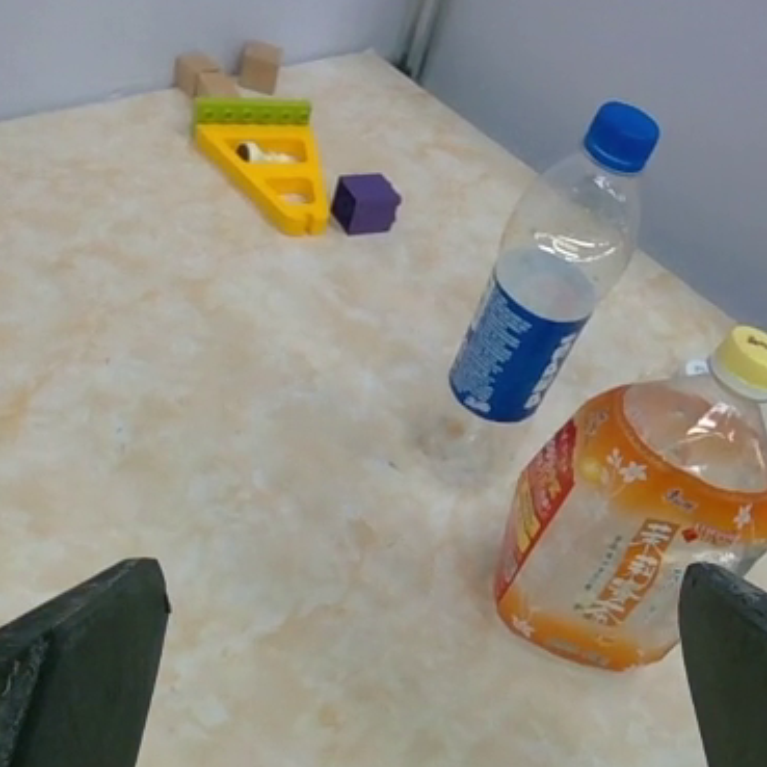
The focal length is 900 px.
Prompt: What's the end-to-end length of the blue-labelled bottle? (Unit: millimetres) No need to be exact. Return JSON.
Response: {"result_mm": 174}

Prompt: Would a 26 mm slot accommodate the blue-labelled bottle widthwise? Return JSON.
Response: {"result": false}

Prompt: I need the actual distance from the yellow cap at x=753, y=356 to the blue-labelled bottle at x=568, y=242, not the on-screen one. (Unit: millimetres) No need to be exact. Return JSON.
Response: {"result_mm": 104}

